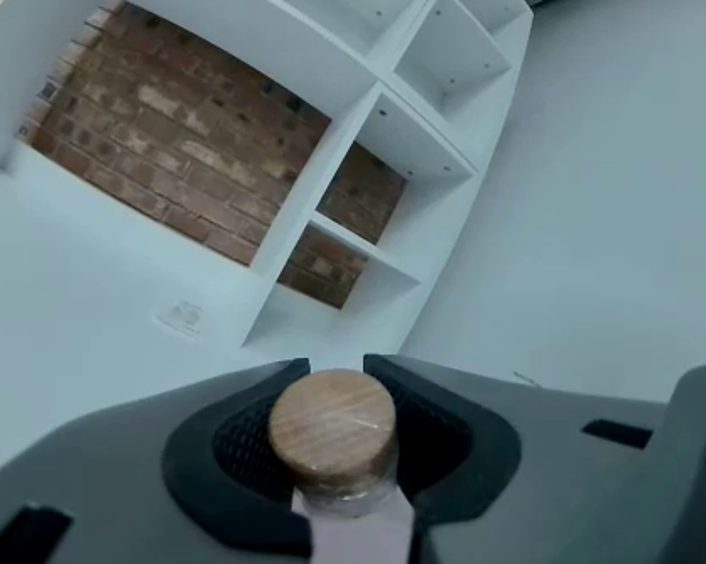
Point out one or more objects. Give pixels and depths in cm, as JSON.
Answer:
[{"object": "small bottle", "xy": [331, 426], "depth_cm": 7.7}]

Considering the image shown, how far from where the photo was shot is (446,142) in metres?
0.42

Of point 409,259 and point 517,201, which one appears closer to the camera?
point 409,259

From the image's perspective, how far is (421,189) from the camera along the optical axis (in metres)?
0.60

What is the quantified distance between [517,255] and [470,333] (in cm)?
26.4

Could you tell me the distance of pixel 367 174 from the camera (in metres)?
0.69

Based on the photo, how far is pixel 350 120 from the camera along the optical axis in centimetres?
36.0

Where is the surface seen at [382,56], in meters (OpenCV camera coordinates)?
(0.063, -0.399, 0.349)

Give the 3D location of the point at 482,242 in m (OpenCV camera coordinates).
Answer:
(0.433, -0.122, 0.806)

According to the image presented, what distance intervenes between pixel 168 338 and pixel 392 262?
372 mm

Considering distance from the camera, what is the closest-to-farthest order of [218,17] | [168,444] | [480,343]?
[168,444] < [218,17] < [480,343]

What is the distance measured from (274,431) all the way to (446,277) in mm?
886

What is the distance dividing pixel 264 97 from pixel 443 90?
21.39 inches

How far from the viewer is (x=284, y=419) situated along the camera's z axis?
7.8 centimetres

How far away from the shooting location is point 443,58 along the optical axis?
517 millimetres

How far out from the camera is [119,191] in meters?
0.44

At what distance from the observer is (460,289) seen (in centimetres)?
81.8

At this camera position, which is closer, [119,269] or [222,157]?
[119,269]
